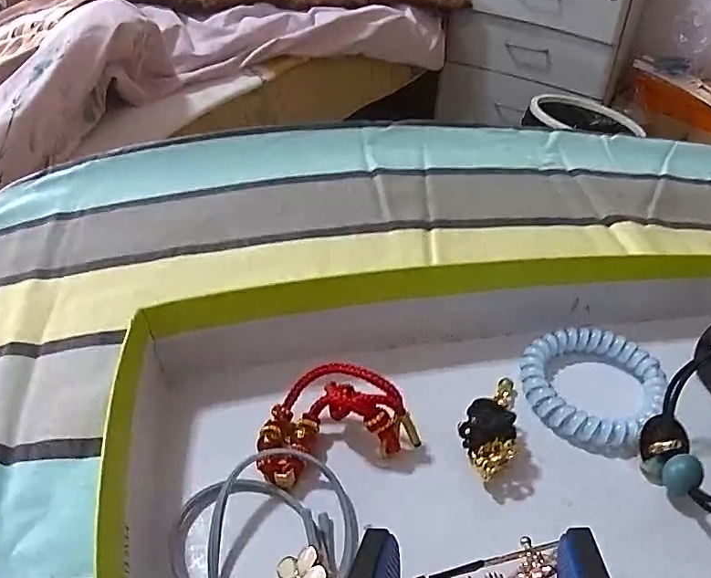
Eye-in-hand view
Input: Need depth of the surface at (567, 502) from the camera.
Output: about 14.6 cm
Input: How far is the surface at (567, 502) from the surface at (290, 471)?
Output: about 8.1 cm
Input: Guess how far the surface at (699, 27) is from the lens.
Output: about 118.3 cm
Input: How far would I have to move to get from the surface at (469, 291) to the surface at (531, 528) in a straight line?
Output: about 8.1 cm
Input: Is the distance from the camera to the surface at (290, 471) greater than the distance to the surface at (469, 291)?
Output: no
Input: What's the depth of the surface at (285, 240) in this frame?
Output: about 25.2 cm
